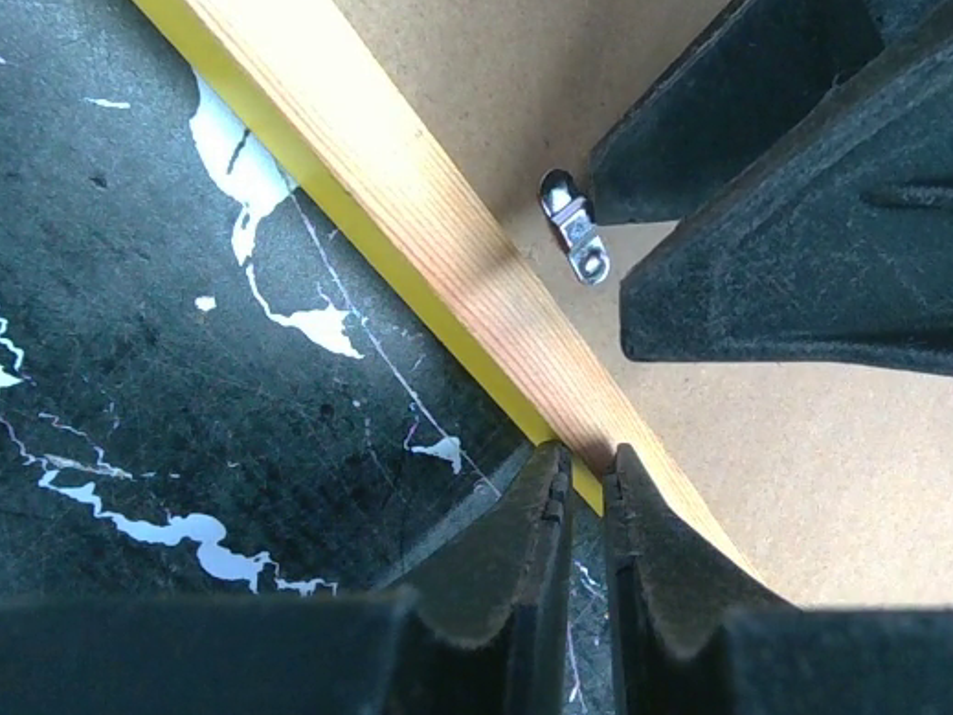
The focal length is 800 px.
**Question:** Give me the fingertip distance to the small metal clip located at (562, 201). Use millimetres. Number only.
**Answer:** 47

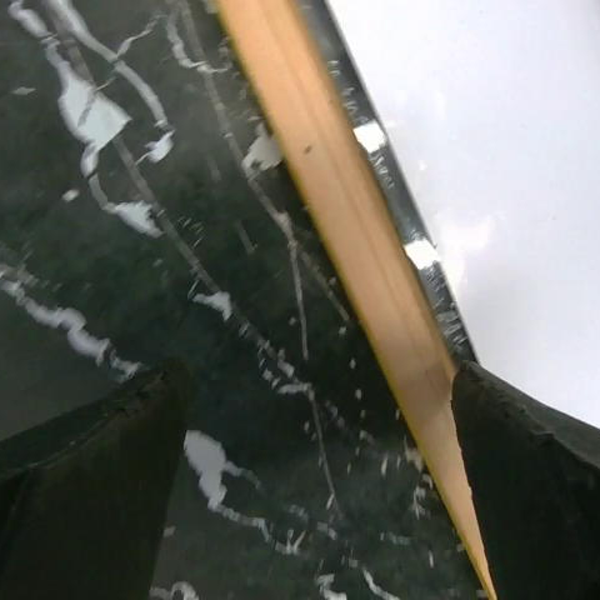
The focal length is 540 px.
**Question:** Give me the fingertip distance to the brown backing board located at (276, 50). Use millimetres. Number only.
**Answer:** 86

